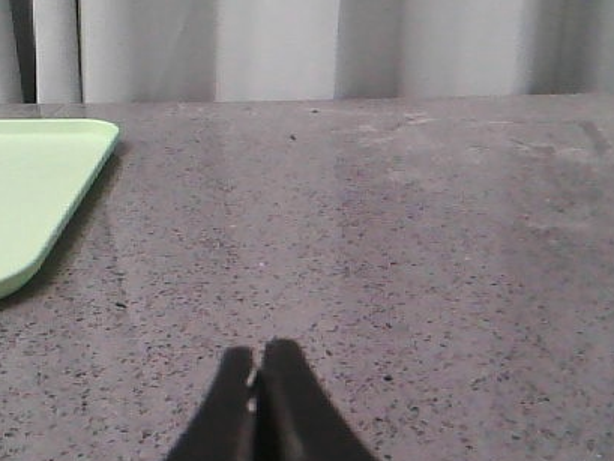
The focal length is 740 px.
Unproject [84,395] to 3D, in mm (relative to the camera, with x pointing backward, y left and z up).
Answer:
(-272, 82, -61)

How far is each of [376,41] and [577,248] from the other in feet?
1.11

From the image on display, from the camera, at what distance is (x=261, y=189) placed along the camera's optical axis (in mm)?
461

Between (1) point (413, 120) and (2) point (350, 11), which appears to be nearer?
(1) point (413, 120)

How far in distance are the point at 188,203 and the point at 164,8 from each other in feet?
0.91

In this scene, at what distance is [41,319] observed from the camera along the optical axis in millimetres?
319

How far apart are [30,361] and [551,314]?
0.22 metres

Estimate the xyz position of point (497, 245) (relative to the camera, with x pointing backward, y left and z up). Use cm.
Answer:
(-39.0, -9.8, -0.7)

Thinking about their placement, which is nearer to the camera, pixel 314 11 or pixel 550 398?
pixel 550 398

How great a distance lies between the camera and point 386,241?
0.39 m

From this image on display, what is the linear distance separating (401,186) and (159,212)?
0.495 ft

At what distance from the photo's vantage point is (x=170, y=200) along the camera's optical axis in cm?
44.5

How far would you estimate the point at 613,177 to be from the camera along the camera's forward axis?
47.9cm

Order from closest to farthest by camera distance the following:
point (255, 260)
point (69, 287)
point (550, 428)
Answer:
point (550, 428)
point (69, 287)
point (255, 260)

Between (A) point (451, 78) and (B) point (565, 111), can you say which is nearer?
(B) point (565, 111)

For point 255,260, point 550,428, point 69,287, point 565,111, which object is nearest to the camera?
point 550,428

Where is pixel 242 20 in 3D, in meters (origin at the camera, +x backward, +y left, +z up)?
(-0.652, 0.058, 0.188)

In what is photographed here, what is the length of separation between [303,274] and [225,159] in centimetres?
17.6

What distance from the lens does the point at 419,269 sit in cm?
36.4

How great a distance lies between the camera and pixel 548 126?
0.58 metres

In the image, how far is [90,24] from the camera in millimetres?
629

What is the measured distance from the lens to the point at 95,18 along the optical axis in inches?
24.71
